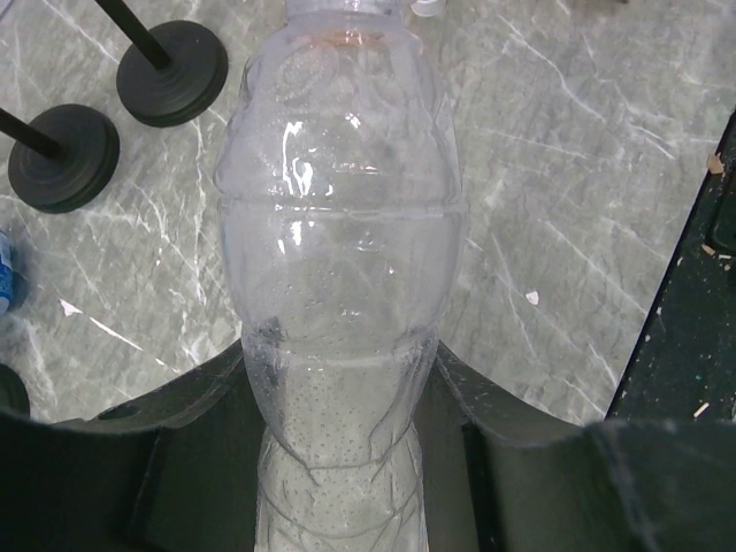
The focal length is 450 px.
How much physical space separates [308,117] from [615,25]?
15.53 inches

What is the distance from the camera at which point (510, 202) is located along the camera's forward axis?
1.117ft

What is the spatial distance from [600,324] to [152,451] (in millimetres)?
313

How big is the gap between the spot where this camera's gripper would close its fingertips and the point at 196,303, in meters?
0.257

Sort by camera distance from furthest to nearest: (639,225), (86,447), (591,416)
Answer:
(639,225) > (591,416) > (86,447)

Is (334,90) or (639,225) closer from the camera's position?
(334,90)

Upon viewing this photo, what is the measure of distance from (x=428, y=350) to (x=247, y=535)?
61 mm

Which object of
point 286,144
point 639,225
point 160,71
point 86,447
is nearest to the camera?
point 86,447

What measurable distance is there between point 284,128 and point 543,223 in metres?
0.293

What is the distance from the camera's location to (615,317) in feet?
1.007

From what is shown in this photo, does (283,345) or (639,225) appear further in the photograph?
(639,225)

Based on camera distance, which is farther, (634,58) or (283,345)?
(634,58)

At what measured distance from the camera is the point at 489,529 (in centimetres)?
6.5

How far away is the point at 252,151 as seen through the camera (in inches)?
3.14

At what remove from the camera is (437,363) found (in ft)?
0.349

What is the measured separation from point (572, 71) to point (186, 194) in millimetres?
338

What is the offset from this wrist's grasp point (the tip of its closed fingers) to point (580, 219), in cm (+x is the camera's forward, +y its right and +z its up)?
(17.9, 16.2, 6.1)

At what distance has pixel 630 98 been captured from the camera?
343mm

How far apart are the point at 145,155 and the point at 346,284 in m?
0.408

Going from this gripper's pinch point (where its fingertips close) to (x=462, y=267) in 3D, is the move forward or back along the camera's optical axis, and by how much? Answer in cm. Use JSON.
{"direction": "forward", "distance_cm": 18.6}

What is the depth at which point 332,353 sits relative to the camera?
8.4 centimetres

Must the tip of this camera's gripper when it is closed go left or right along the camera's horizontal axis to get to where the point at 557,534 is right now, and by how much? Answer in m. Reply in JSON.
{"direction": "right", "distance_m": 0.025}

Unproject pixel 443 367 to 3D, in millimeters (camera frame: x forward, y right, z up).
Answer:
(103, 17, -20)

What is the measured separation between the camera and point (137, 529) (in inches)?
2.38

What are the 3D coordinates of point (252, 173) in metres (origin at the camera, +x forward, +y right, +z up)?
(0.080, -0.020, 0.019)

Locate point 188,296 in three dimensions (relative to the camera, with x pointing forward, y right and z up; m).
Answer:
(0.372, -0.148, -0.014)

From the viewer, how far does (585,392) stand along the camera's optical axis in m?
0.299
